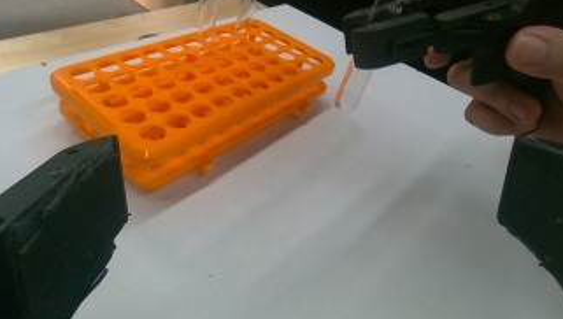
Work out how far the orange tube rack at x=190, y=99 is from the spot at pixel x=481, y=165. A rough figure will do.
30 cm
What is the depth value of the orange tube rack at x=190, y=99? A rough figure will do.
30 cm
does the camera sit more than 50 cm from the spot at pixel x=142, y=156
no
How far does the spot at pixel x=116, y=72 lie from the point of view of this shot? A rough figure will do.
30 cm
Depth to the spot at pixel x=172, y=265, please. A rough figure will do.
24 cm
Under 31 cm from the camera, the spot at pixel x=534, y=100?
yes
